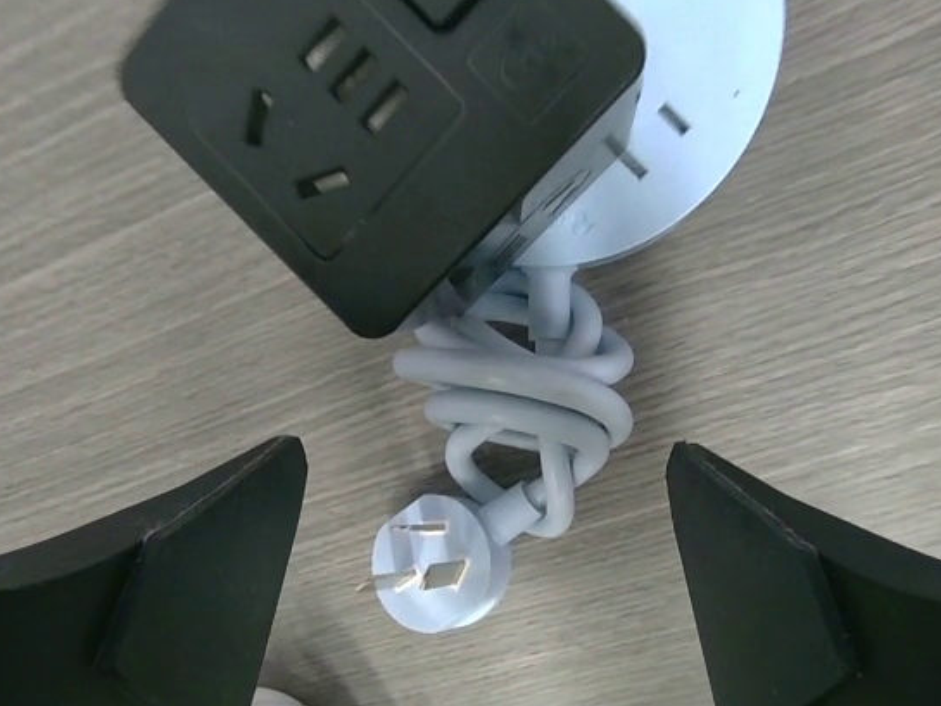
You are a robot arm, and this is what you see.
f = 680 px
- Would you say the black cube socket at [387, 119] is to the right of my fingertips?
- No
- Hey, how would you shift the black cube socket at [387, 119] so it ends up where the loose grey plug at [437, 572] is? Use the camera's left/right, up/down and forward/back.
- 0 mm to the right, 86 mm down, 80 mm forward
